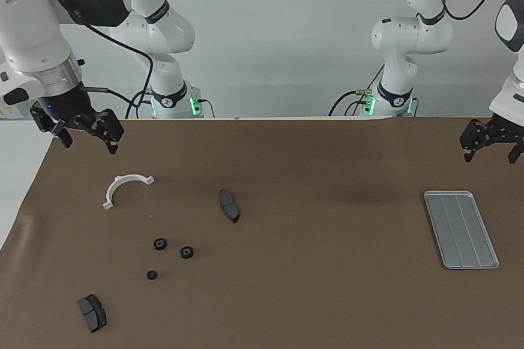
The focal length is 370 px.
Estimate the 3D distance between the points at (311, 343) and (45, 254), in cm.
70.2
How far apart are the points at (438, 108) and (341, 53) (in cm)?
71.3
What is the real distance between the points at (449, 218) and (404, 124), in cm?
37.3
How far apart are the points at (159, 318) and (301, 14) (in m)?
1.356
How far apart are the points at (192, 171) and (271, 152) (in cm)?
25.0
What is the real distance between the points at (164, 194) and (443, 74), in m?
1.564
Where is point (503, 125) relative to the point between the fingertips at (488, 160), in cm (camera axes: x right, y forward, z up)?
-3.1, -10.9, 5.6
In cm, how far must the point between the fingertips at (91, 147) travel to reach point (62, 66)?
21.4
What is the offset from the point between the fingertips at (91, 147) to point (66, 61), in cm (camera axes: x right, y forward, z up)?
5.7, -17.7, 10.8
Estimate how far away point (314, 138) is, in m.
1.200
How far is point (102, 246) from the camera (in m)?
0.955
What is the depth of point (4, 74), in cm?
54.2
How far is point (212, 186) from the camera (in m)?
1.077
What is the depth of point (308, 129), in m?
1.223
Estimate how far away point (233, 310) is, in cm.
86.3
